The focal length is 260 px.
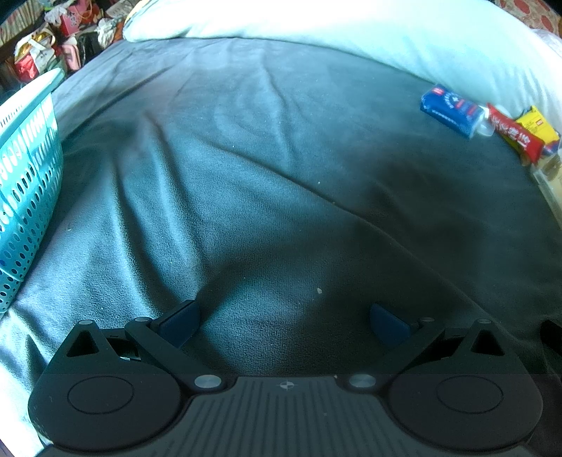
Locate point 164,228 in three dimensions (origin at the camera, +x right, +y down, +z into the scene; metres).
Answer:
(-0.088, -0.009, 0.171)

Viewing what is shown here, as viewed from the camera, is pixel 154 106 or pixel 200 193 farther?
pixel 154 106

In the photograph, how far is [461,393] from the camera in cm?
4.7

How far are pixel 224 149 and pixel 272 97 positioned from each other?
109mm

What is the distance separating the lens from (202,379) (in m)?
0.060

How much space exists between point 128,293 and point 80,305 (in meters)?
0.046

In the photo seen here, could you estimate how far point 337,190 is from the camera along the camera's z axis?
0.650ft

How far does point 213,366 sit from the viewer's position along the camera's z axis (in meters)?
0.127

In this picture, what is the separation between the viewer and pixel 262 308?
144 mm

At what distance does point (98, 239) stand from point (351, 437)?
8.17 inches

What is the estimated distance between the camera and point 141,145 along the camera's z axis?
226mm

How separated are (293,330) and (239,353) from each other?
32mm

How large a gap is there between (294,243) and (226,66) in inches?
13.51

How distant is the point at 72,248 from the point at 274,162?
7.39 inches

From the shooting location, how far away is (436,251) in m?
0.171

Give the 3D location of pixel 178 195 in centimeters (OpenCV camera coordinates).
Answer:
(-8.4, -3.4, 18.7)

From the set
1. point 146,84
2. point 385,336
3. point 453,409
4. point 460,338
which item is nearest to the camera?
point 453,409

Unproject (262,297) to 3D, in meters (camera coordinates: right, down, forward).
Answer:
(-0.015, 0.032, 0.148)

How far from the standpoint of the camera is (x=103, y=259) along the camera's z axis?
0.158 m

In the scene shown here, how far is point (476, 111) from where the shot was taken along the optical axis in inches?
8.87

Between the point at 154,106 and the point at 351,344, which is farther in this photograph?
the point at 154,106

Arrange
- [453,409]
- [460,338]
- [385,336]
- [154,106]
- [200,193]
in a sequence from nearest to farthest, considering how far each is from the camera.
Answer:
[453,409] < [460,338] < [385,336] < [200,193] < [154,106]

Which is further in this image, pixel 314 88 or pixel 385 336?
pixel 314 88
